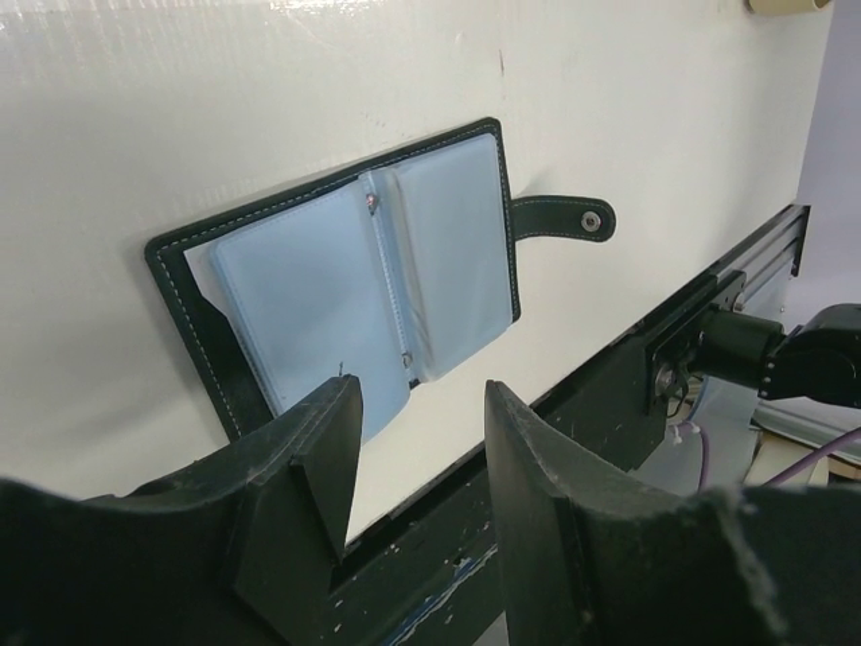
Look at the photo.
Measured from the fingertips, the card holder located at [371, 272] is 2.7 in away.
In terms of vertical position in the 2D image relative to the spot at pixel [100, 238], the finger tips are further down.
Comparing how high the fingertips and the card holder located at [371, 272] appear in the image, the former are lower.
